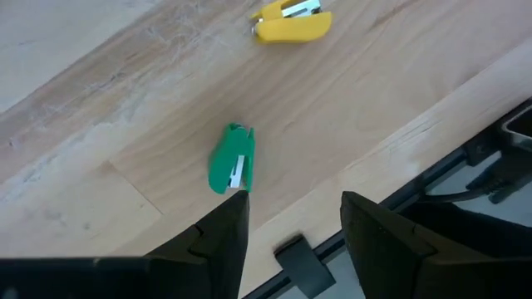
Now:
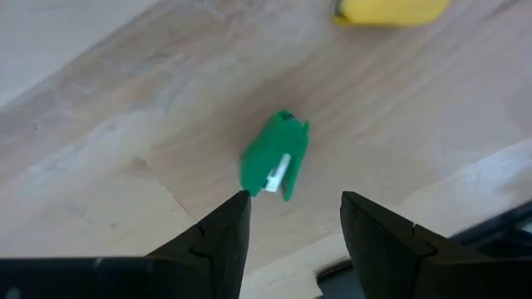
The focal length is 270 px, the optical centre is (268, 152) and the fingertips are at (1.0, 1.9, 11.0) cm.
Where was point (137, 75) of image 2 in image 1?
[102, 92]
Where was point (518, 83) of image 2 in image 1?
[400, 76]
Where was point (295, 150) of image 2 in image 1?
[246, 151]
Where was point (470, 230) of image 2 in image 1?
[394, 194]
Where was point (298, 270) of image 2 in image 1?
[257, 248]
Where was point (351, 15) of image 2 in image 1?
[263, 36]
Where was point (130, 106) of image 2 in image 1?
[96, 119]
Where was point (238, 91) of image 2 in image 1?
[187, 99]
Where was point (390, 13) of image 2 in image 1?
[292, 33]
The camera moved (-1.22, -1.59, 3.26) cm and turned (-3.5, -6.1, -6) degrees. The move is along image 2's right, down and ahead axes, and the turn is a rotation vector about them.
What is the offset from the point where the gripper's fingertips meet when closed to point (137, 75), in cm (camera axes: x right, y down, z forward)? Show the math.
Match in image 1: (102, 92)
Lens distortion: small
Corrected for the turn = (102, 92) rotated by (3.5, 6.1, 6) degrees = (144, 63)
Disparity in y = 63 - 75 = -12 px
Pixels from centre = 63 - 152 = -89 px
Depth = (focal length * move down - pixels from centre * move ahead) / disparity = (270 * (-1.59) - (-89) * 3.26) / (-12) = (-429.3 - (-290.14)) / (-12) = -139.16 / (-12) = 11.6 cm
Right of the camera = (x - centre x) * depth / focal length = (137 - 268) * 11.6 / 270 = -5.6 cm
Down from the camera = (y - centre y) * depth / focal length = (75 - 152) * 11.6 / 270 = -3.3 cm
From the fingertips = (right, down, depth) - fingertips = (-5.6, -3.3, 11.6) - (1.0, 1.9, 11.0) = (-6.6, -5.2, 0.6) cm
Between the fingers? no
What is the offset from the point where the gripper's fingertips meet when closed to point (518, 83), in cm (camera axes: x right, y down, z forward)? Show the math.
Match in image 1: (400, 76)
Lens distortion: small
Corrected for the turn = (400, 76) rotated by (3.5, 6.1, 6) degrees = (450, 70)
Disparity in x = 450 - 518 = -68 px
Pixels from centre = 450 - 268 = 182 px
Depth = (focal length * move right - pixels from centre * move ahead) / disparity = (270 * (-1.22) - 182 * 3.26) / (-68) = (-329.4 - 593.32) / (-68) = -922.72 / (-68) = 13.6 cm
Right of the camera ~ 12.8 cm
Down from the camera ~ -3.5 cm
From the fingertips = (right, down, depth) - fingertips = (12.8, -3.5, 13.6) - (1.0, 1.9, 11.0) = (11.8, -5.4, 2.6) cm
Between the fingers? no
